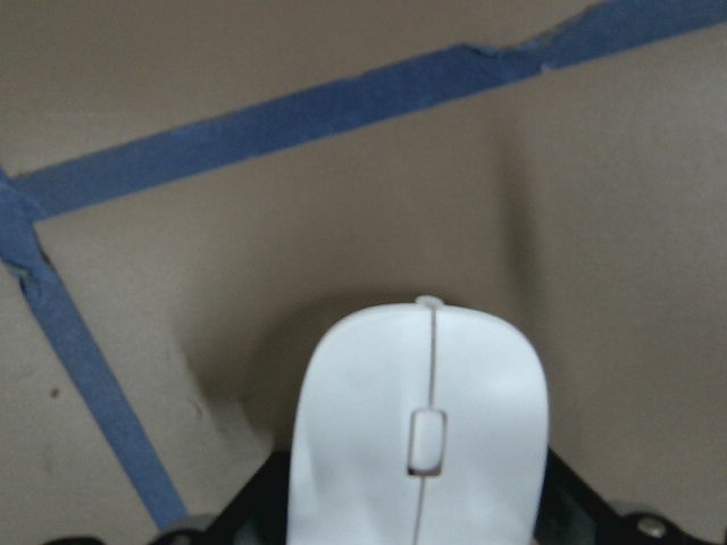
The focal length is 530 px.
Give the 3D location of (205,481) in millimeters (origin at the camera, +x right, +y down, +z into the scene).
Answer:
(-45, 58, 141)

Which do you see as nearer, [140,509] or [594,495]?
[594,495]

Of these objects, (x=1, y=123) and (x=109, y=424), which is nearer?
(x=1, y=123)

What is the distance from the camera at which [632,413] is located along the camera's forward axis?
0.458 feet

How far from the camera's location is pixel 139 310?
12.1 centimetres

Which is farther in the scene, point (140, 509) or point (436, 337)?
point (140, 509)

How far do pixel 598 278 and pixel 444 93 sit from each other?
5.7 cm

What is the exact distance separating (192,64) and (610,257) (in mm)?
100

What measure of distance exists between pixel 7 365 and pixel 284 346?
66mm

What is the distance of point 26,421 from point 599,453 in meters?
0.15

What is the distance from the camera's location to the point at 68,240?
114 mm

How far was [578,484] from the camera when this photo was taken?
123 mm

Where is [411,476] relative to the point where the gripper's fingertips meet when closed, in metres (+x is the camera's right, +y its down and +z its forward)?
(-0.001, -0.012, -0.038)

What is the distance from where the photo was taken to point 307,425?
0.394 ft

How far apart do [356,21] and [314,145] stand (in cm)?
2.5

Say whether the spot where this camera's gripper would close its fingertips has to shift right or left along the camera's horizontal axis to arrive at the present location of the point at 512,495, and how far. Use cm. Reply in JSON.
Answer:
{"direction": "right", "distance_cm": 2.3}

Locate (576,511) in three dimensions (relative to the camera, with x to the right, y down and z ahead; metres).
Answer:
(0.045, 0.053, 0.114)

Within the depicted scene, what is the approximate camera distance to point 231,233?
0.12 meters

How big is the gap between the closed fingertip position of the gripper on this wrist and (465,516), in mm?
38

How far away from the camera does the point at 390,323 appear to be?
0.385 feet

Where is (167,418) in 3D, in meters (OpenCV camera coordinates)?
(-0.051, 0.038, 0.133)

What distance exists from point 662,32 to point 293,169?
0.260 ft

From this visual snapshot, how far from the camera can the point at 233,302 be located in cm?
12.2

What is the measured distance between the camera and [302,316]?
4.88 inches
